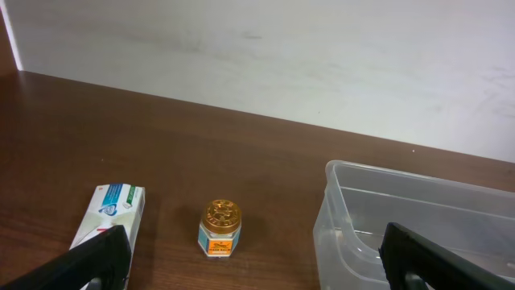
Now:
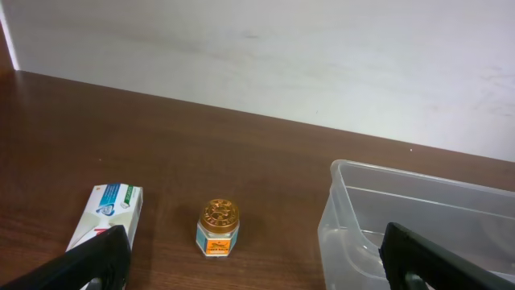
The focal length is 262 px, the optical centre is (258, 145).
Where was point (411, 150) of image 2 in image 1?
[413, 151]
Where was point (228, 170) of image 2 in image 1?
[230, 170]
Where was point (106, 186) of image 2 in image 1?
[109, 186]
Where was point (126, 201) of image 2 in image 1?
[129, 201]
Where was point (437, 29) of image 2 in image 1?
[438, 30]
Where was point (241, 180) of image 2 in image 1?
[242, 181]
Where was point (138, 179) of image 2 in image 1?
[140, 179]
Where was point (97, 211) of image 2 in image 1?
[100, 211]
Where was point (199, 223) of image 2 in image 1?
[202, 223]
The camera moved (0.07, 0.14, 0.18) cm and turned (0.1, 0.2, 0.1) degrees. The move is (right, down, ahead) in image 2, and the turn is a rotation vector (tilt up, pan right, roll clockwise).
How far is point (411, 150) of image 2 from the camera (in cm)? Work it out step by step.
Same point in image 1: (413, 151)
Lens distortion: small
With the camera's turn undone = (413, 151) rotated by (-0.1, -0.2, -0.1) degrees = (412, 151)
Disparity in x = 412 - 411 = 1 px, too small to triangulate
Depth by eye: about 61.1 cm
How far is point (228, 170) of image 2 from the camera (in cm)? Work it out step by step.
Same point in image 1: (230, 170)
Lens distortion: small
With the camera's turn undone = (230, 170) rotated by (-0.1, -0.2, -0.1) degrees = (229, 171)
Disparity in x = 229 - 228 = 1 px, too small to triangulate
Depth by eye: about 41.4 cm
